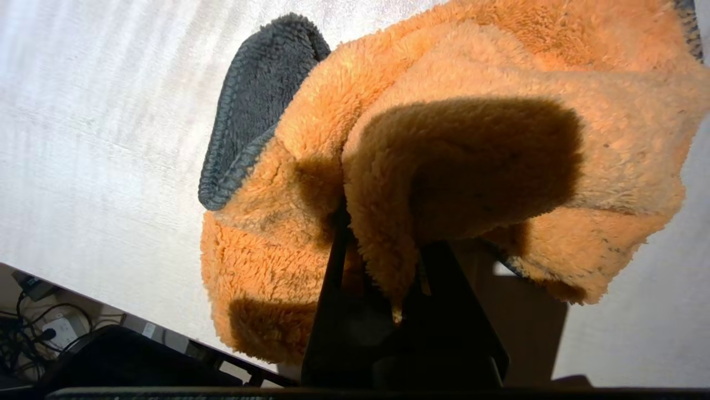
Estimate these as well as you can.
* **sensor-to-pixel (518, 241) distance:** 0.111 meters.
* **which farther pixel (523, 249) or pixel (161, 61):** Pixel (161, 61).
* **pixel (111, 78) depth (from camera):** 0.146 meters.
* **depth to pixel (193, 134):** 0.146 meters.
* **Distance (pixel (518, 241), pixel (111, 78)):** 0.168 meters.
